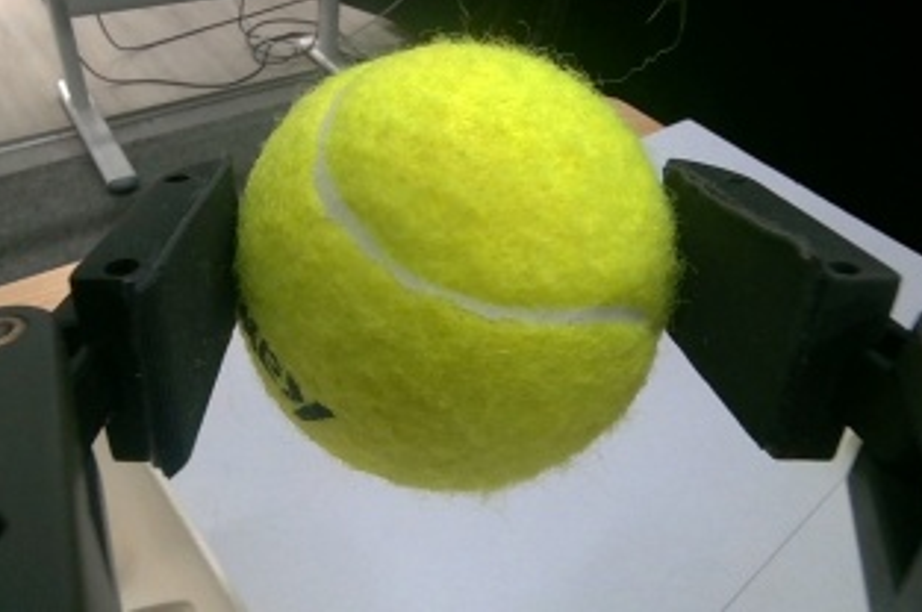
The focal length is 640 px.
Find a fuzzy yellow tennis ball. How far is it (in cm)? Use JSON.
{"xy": [455, 228], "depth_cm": 6.3}
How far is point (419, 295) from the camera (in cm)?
6.3
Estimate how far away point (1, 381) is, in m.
0.061
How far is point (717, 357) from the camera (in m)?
0.088
